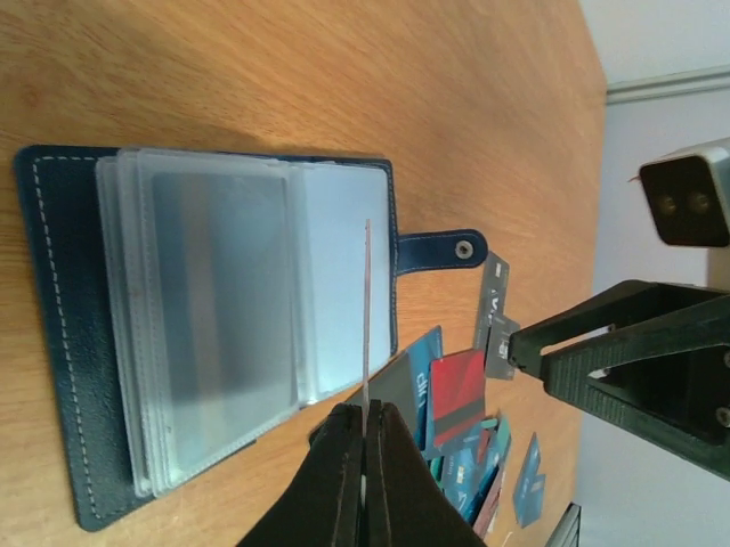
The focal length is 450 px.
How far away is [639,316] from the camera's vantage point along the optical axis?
208 millimetres

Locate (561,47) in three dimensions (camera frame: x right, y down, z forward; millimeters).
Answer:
(225, -250, 497)

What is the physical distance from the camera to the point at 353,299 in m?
0.20

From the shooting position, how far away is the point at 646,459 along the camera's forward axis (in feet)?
2.35

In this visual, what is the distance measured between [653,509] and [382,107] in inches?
32.23

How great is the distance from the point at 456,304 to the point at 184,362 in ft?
0.71

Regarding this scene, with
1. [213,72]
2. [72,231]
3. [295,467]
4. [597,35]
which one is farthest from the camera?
[597,35]

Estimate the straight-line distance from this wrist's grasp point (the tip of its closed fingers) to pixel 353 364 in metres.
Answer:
0.10

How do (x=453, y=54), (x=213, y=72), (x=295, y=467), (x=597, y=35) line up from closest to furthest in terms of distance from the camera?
(x=213, y=72), (x=295, y=467), (x=453, y=54), (x=597, y=35)

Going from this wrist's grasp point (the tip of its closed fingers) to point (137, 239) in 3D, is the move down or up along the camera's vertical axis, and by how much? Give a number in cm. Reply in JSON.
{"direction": "up", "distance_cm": 4.2}

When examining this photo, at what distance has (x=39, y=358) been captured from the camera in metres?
0.11

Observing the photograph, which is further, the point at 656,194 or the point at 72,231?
the point at 656,194

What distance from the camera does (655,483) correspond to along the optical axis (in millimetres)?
710

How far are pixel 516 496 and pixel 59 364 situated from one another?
468 mm

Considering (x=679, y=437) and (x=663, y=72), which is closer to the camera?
(x=679, y=437)

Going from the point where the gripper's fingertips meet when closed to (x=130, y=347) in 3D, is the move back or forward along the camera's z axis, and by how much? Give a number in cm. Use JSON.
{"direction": "forward", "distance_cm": 2.2}

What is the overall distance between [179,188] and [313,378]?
0.09 metres

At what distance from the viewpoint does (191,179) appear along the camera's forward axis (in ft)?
0.41

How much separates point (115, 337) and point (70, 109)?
0.06m

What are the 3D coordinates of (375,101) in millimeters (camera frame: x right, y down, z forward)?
(7, -83, 219)

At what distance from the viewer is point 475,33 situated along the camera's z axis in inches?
12.16

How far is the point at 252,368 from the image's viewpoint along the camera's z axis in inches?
5.87

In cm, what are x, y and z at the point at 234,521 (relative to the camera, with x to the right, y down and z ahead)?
(-4.7, 9.3, 16.4)

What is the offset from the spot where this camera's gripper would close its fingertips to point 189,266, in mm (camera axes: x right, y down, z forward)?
(-50, -35, 32)

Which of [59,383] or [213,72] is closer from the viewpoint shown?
[59,383]

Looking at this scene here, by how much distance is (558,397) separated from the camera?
16.9 cm

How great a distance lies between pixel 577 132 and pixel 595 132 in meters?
0.13
